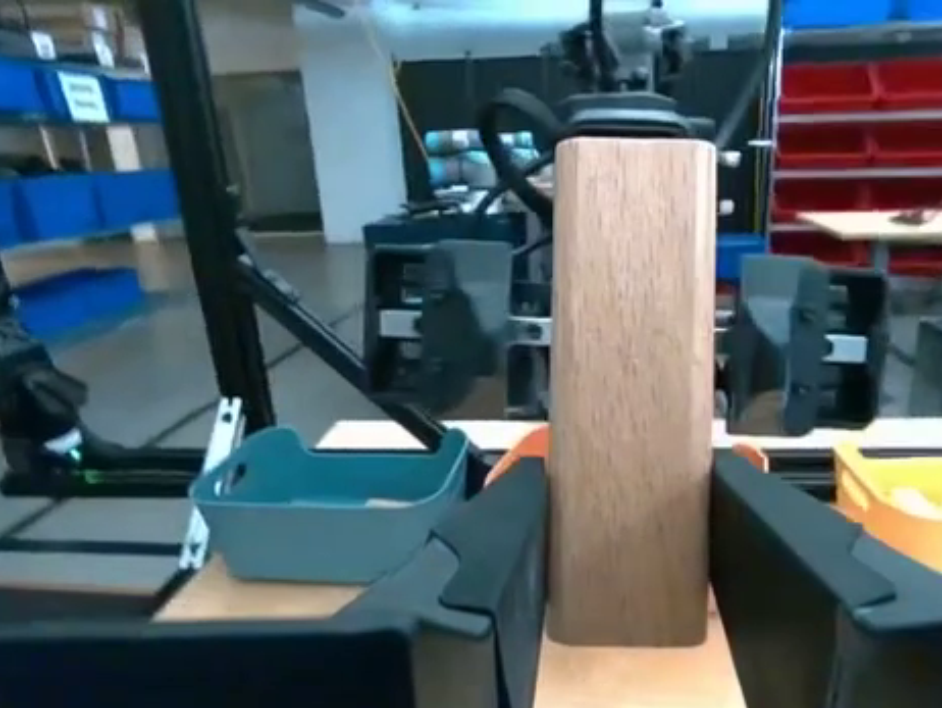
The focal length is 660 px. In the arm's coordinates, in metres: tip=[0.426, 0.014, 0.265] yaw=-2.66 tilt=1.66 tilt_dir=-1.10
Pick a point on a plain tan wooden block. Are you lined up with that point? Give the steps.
Plain tan wooden block: at (637, 184)
Where the gripper would land if lowered straight down: (620, 482)
Error right in the image ≈ 0.004 m
Error up in the image ≈ -0.001 m
Image right, in the arm's axes = (cos(yaw), sin(yaw)) = (cos(-2.66), sin(-2.66)) = (-0.886, -0.463)
Image up, in the arm's axes = (-sin(yaw), cos(yaw)) = (0.463, -0.886)
Move = error right * image right + error up * image up = 0.004 * (-0.886, -0.463) + (-0.001) * (0.463, -0.886) = (-0.004, -0.001) m
Goal = tip + move = (0.426, 0.014) + (-0.004, -0.001) = (0.422, 0.013) m
Length of the move = sqrt((-0.004)^2 + (-0.001)^2) = 0.004 m
Lined up (within 0.02 m)? 0.004 < 0.02, so yes
